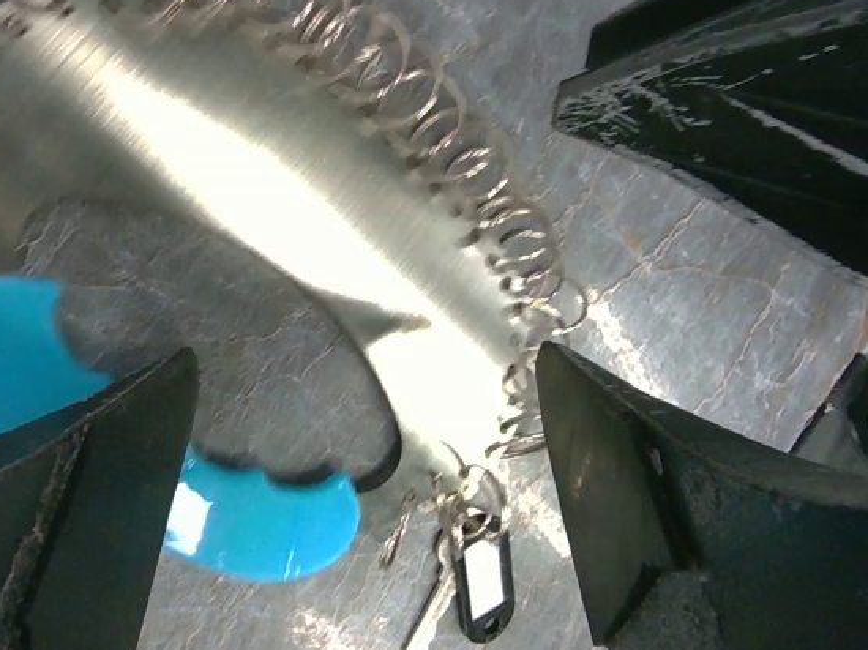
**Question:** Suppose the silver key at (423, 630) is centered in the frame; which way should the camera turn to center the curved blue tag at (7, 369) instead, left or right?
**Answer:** left

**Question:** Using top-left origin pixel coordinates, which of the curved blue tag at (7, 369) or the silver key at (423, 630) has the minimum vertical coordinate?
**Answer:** the curved blue tag

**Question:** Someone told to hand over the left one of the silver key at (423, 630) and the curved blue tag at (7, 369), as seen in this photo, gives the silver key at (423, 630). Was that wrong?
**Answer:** yes

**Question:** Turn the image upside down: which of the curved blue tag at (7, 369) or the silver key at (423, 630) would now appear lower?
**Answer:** the curved blue tag

